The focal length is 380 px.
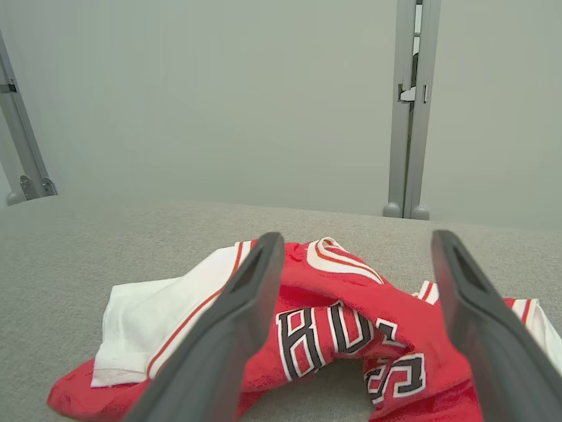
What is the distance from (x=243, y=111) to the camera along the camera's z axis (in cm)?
88.2

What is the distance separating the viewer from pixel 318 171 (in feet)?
2.885

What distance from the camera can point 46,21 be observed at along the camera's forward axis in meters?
0.963

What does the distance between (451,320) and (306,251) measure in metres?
0.265

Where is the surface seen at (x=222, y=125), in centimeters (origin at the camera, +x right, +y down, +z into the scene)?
(-13.6, -20.2, 91.7)

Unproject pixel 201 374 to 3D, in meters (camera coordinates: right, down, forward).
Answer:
(-0.014, 0.029, 0.070)

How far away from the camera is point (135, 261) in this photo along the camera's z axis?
428mm

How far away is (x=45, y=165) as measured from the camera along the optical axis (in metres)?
1.169

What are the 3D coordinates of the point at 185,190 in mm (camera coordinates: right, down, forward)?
(-246, -53, 1036)

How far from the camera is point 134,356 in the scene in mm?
282

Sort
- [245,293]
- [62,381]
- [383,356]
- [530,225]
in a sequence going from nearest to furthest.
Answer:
[245,293] → [383,356] → [62,381] → [530,225]

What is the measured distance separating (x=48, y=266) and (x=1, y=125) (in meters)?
0.790

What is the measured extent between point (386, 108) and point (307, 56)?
0.195m

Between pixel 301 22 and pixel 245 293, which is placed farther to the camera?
pixel 301 22

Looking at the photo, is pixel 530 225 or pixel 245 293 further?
pixel 530 225

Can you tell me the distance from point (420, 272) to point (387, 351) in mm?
168

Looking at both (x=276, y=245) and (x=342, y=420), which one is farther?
(x=342, y=420)

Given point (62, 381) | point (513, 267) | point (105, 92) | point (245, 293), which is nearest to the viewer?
point (245, 293)

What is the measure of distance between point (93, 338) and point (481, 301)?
0.329 metres

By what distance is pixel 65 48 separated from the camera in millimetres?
977

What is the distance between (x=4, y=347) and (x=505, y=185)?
2.683ft

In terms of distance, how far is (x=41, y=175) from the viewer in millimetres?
1177

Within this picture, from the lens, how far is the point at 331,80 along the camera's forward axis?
78.3 cm
